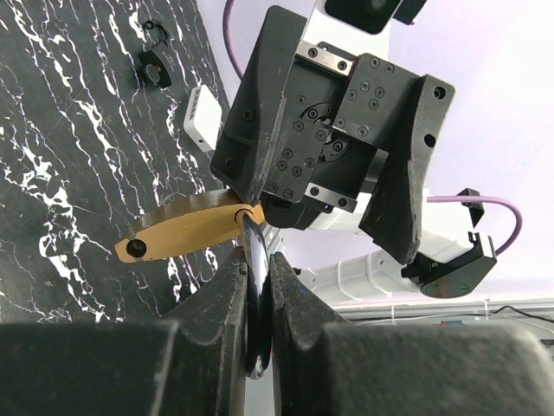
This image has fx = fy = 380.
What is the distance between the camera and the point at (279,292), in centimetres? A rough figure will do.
Roughly 10 cm.
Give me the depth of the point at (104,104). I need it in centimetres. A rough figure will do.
Roughly 46 cm.
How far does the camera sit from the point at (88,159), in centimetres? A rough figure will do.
Roughly 42 cm.
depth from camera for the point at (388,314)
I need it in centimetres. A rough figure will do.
Roughly 93 cm.
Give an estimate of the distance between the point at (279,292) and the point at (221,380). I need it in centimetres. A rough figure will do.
Roughly 5 cm.
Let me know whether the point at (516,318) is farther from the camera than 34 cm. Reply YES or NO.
YES.
